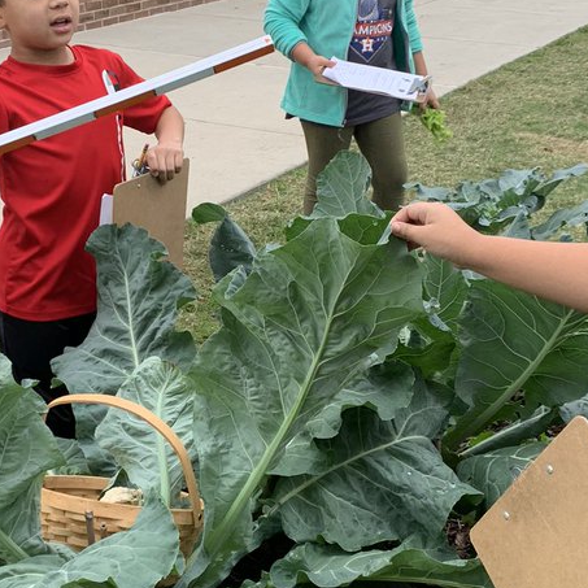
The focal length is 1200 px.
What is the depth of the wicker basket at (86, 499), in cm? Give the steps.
Endpoints: (39, 505), (203, 505)
Real size: about 29.7 cm
Apparent size = 203 - 39 = 164 px
Distance from the camera = focal length * real size / apparent size = 1200 * 29.7 / 164 = 217.3 cm
